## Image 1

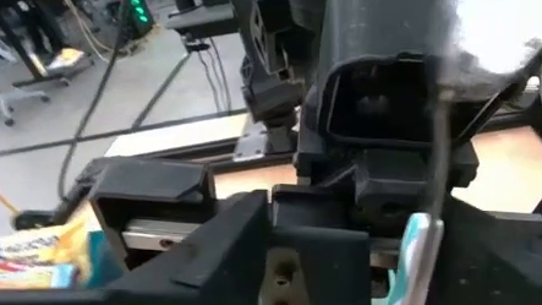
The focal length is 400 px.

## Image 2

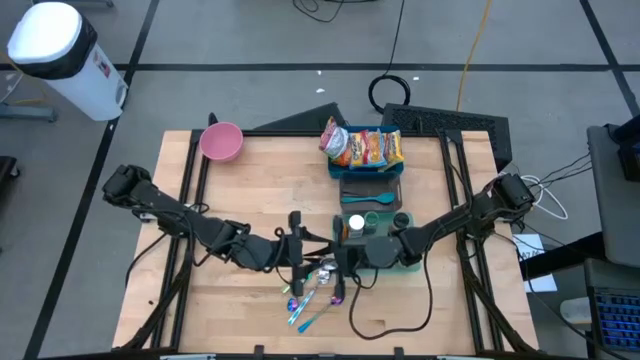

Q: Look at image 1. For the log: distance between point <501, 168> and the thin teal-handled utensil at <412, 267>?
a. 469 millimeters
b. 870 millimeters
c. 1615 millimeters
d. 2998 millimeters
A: a. 469 millimeters
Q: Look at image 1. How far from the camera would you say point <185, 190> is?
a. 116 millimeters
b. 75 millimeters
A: a. 116 millimeters
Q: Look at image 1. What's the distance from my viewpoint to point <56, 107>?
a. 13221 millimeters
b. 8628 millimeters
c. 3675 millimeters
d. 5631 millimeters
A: c. 3675 millimeters
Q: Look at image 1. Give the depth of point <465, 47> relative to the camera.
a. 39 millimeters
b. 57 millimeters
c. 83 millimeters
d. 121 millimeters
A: c. 83 millimeters
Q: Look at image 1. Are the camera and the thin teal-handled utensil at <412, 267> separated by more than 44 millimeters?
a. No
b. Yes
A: b. Yes
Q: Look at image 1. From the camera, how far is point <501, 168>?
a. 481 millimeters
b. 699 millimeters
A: a. 481 millimeters
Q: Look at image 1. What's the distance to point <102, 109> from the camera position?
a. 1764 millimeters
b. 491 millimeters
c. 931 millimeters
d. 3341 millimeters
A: d. 3341 millimeters
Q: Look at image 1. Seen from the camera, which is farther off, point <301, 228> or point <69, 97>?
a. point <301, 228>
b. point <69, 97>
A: b. point <69, 97>
